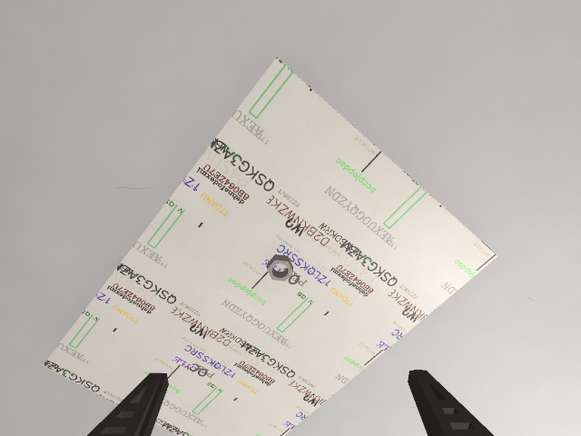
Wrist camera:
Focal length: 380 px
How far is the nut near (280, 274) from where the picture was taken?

Around 16.3 centimeters.

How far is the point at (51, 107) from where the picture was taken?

Around 15.1 centimeters.

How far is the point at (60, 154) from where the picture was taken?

Around 15.8 centimeters.

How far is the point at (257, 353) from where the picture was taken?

Around 18.4 centimeters.

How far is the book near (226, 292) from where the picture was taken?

Around 17.0 centimeters.

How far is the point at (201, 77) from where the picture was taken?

Around 14.7 centimeters.

